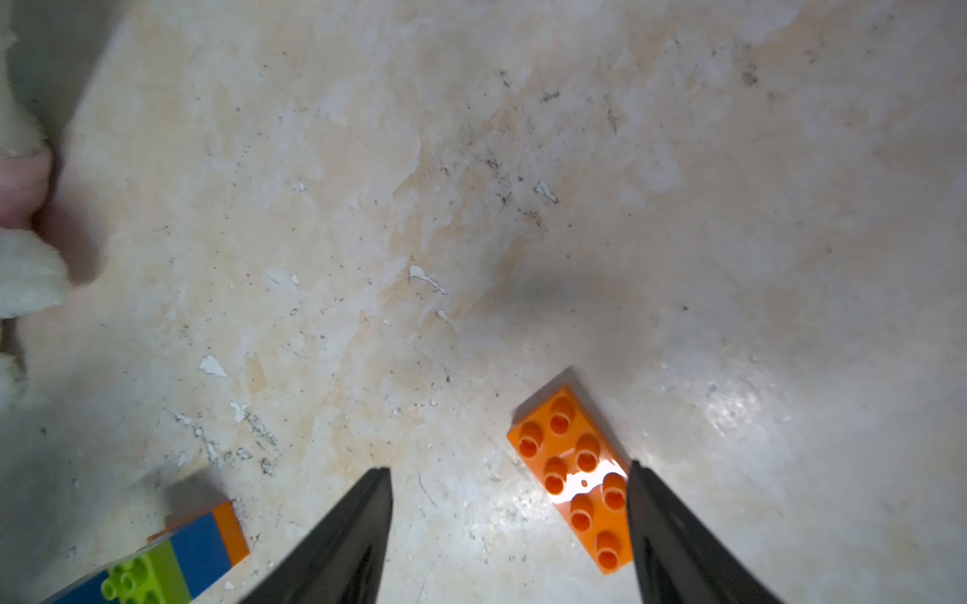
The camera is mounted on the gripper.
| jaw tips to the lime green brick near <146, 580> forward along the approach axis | 0.8 inches |
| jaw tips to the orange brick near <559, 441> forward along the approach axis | 1.4 inches |
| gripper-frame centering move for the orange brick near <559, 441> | Right: 0.9 inches / down: 0.8 inches |
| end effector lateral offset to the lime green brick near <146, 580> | Left: 6.3 inches |
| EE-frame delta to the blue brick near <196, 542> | Left: 6.2 inches / down: 3.8 inches / forward: 1.6 inches |
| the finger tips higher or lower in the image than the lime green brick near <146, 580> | Higher |
